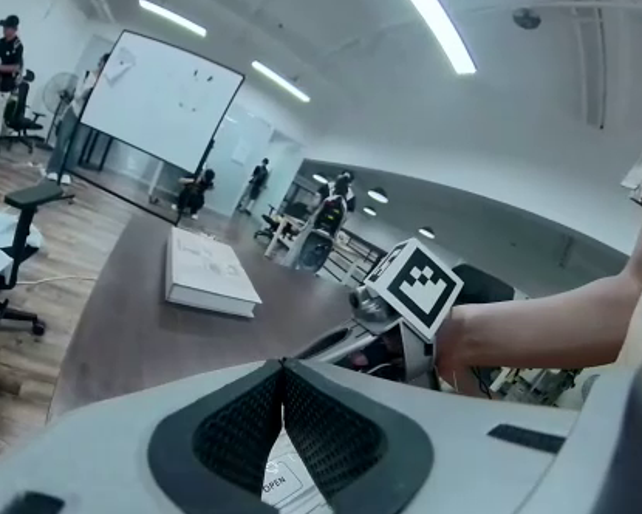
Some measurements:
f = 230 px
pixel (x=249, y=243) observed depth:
3.9 m
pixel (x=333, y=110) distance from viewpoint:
5.0 m
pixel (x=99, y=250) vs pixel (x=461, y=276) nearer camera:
pixel (x=461, y=276)
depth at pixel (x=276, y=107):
4.5 m
